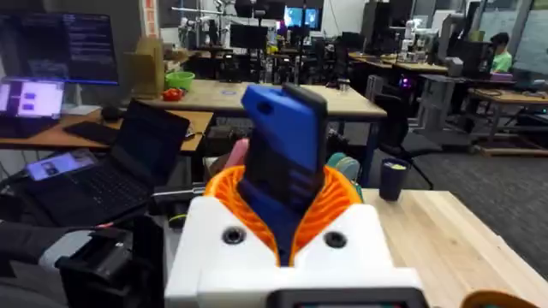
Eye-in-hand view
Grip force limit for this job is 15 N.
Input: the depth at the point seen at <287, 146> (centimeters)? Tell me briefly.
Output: About 11.8 cm.
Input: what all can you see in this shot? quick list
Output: Laptops, a monitor, wooden-topped desks, a green bowl, a dark cup, office chairs, a person at the back, and a white and orange gripper with a blue and black object at it.
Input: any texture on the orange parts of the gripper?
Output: Yes, they have a row of ridges or ribs.
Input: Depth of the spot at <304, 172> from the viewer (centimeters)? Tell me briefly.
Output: Its depth is about 11.8 cm.
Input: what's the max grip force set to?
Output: 15 N
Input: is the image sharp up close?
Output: No, the nearest objects are blurry.
